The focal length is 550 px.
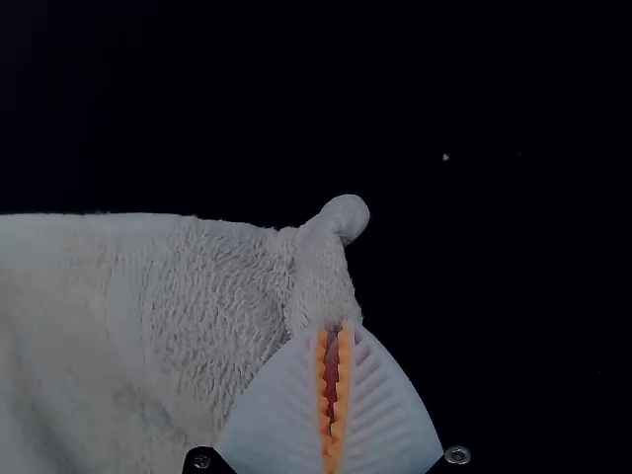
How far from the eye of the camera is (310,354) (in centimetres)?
11.2

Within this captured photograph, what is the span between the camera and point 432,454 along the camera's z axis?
0.09m

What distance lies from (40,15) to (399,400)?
0.43m

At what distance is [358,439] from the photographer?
0.09 m

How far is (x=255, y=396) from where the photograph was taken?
102 mm

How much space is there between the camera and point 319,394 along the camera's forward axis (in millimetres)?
103

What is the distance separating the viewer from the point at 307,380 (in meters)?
0.11

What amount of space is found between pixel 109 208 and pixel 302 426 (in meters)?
0.19

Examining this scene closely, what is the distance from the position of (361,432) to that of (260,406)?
2.0 cm

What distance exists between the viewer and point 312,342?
0.11 meters

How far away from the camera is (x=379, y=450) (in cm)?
9.2

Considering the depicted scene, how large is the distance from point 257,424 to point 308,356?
0.066 feet

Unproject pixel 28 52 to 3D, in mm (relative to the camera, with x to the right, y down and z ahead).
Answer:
(-231, -152, 339)

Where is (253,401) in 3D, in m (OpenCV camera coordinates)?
(-0.013, 0.030, 0.101)

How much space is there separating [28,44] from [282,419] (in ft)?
1.28

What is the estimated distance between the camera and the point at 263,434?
9.5 centimetres

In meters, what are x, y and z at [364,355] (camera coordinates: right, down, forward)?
(0.008, 0.022, 0.109)
